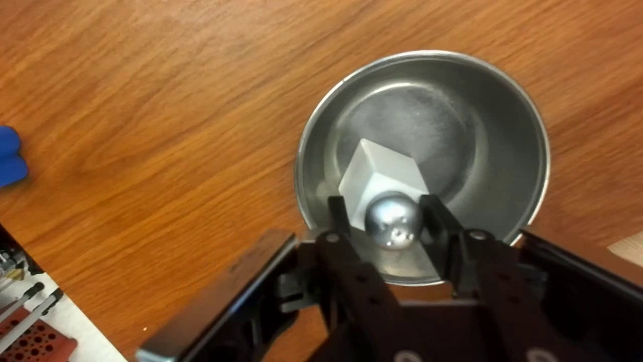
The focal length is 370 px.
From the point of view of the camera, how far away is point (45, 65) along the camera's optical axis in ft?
0.724

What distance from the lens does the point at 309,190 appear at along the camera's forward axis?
19.7cm

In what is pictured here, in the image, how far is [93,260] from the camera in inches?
10.31

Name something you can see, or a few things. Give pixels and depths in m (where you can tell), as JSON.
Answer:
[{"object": "metal-capped salt shaker", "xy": [384, 188], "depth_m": 0.169}, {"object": "metal bowl", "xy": [505, 146], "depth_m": 0.192}, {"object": "blue block", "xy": [11, 157]}]

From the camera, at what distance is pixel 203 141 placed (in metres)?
0.230

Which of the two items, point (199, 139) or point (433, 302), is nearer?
point (433, 302)

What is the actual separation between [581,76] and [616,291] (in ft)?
0.512

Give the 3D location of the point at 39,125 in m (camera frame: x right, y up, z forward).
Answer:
(-0.178, 0.036, 0.233)

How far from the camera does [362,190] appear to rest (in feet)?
0.566

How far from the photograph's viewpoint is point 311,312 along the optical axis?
122mm

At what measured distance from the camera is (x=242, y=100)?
0.723 ft

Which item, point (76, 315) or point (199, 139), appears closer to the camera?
point (199, 139)

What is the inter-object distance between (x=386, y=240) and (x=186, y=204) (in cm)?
16.3

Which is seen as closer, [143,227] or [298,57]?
[298,57]

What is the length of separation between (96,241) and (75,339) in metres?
1.275

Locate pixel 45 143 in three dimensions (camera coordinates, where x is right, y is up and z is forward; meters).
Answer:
(-0.177, 0.025, 0.236)

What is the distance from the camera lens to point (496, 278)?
95mm

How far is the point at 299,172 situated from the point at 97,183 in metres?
0.148
